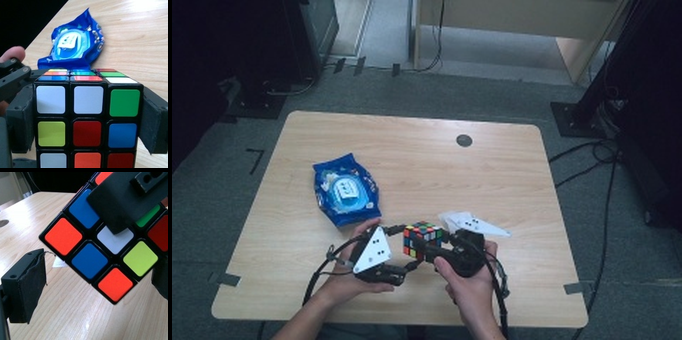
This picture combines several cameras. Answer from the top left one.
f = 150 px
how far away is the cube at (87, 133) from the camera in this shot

8.3cm.

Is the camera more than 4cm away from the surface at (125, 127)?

Yes.

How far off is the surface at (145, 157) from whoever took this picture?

17.6cm.

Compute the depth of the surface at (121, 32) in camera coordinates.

32.9cm.

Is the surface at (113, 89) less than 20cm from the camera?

Yes.

